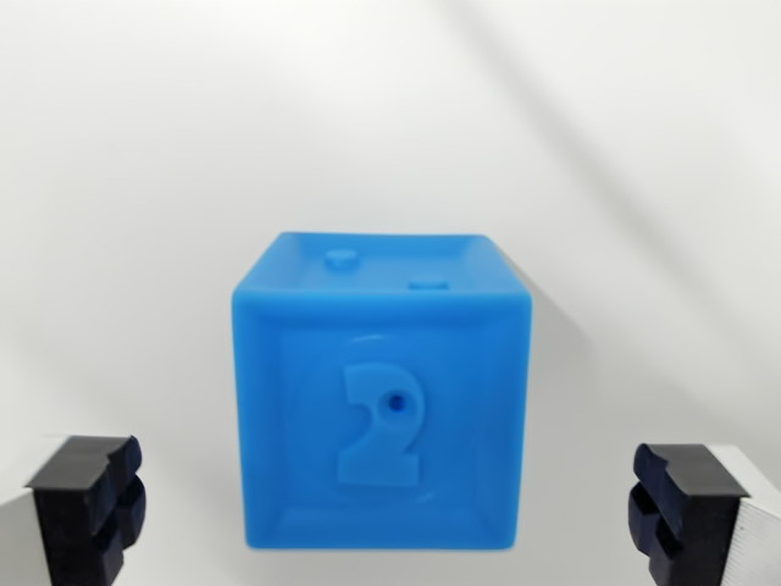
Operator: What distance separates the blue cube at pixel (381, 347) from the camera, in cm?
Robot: 11.1 centimetres
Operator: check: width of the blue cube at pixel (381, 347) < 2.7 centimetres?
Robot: nope
